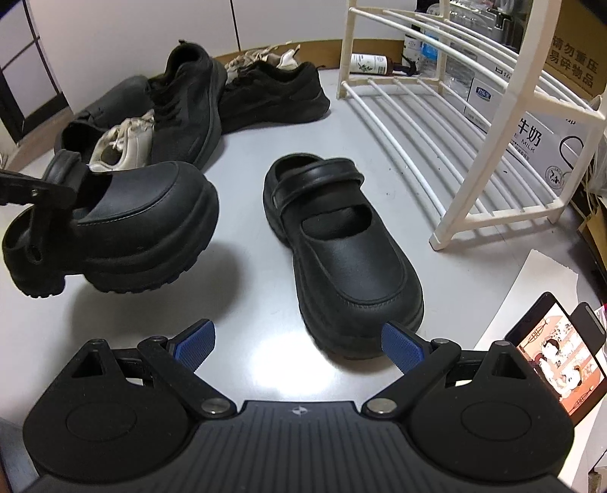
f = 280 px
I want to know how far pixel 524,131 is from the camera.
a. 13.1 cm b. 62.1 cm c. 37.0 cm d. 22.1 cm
c.
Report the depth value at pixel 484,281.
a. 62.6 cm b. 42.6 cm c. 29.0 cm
c.
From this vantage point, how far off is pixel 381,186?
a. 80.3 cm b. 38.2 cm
b.
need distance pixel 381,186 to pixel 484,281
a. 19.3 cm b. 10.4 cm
a.
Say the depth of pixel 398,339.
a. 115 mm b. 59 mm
a.
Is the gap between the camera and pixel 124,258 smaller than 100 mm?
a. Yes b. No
b.
